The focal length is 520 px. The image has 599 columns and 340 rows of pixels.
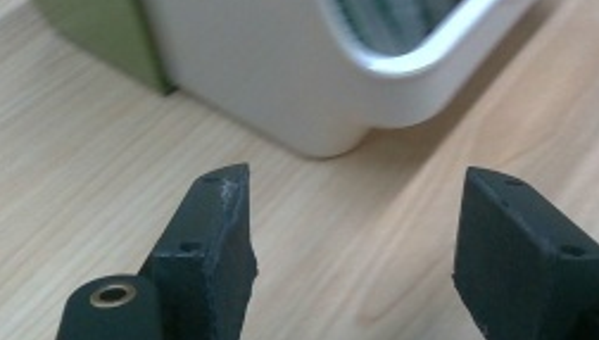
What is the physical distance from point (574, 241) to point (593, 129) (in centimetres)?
10.9

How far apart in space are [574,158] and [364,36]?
0.248 feet

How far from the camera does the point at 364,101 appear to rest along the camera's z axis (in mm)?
129

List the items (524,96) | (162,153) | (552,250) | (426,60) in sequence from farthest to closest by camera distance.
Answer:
1. (162,153)
2. (524,96)
3. (426,60)
4. (552,250)

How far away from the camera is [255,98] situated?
17.7 cm

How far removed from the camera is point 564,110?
0.566 ft

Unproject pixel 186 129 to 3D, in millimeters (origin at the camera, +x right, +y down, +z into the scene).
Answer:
(-47, -17, 216)

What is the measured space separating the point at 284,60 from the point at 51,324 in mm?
116

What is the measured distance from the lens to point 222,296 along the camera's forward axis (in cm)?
7.9

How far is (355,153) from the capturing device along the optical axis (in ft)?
0.60

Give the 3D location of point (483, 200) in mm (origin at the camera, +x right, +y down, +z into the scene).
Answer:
(33, 6, 92)

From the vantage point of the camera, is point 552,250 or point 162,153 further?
point 162,153

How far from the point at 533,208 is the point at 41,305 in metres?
0.16

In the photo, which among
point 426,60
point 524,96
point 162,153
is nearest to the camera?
point 426,60

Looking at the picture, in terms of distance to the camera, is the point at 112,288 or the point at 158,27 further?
the point at 158,27

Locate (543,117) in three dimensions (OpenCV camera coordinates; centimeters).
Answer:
(8.2, -1.8, 17.3)

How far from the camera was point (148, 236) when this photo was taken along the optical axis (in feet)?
0.60

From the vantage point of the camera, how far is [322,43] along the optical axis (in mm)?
123

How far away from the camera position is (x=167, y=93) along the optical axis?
232mm

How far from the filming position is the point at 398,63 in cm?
12.1

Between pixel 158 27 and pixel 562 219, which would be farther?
pixel 158 27

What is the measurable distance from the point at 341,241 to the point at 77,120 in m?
0.15

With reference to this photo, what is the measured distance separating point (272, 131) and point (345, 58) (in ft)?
0.24
